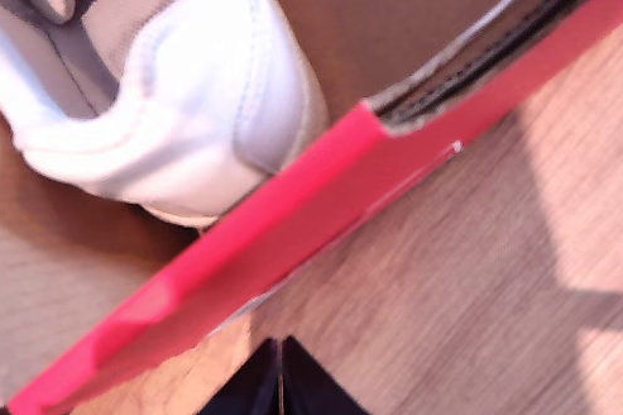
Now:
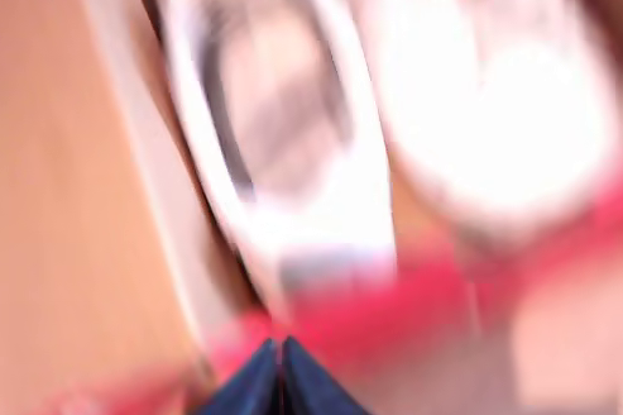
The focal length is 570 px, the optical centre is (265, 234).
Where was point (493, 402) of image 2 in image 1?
[524, 325]
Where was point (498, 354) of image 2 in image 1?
[521, 259]
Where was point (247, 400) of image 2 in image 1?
on the gripper
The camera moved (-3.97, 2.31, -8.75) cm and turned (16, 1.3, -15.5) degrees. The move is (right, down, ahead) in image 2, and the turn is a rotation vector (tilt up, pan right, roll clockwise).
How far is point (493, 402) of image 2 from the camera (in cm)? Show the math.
Match in image 1: (524, 325)
Lens distortion: small
Without the rotation = (524, 325) rotated by (-16, -1.3, 15.5) degrees = (476, 571)
Parallax in y = 571 − 402 = 169 px
Pixels from centre = 571 − 234 = 337 px
Depth = (focal length × move down − pixels from centre × move ahead) / parallax = (570 × 2.31 − 337 × (-8.75)) / 169 = (1316.7 − (-2948.75)) / 169 = 4265.45 / 169 = 25.2 cm
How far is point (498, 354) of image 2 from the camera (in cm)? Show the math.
Match in image 1: (521, 259)
Lens distortion: small
Without the rotation = (521, 259) rotated by (-16, -1.3, 15.5) degrees = (484, 494)
Parallax in y = 494 − 354 = 140 px
Pixels from centre = 494 − 234 = 260 px
Depth = (focal length × move down − pixels from centre × move ahead) / parallax = (570 × 2.31 − 260 × (-8.75)) / 140 = (1316.7 − (-2275)) / 140 = 3591.7 / 140 = 25.7 cm
